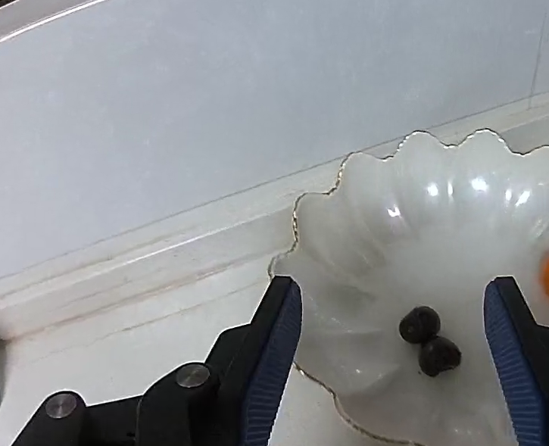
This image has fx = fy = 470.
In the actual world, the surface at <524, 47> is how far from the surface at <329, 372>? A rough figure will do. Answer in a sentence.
The distance separating the surface at <524, 47> and the surface at <329, 372> is roughly 33 cm.
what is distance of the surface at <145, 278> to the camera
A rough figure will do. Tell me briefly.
The surface at <145, 278> sits 39 cm from the camera.
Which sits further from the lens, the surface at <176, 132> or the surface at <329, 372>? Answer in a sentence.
Looking at the surface at <329, 372> and the surface at <176, 132>, the one further back is the surface at <176, 132>.
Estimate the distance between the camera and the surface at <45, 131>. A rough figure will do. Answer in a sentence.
The distance between the lens and the surface at <45, 131> is 29 cm.
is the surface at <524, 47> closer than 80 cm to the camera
Yes.
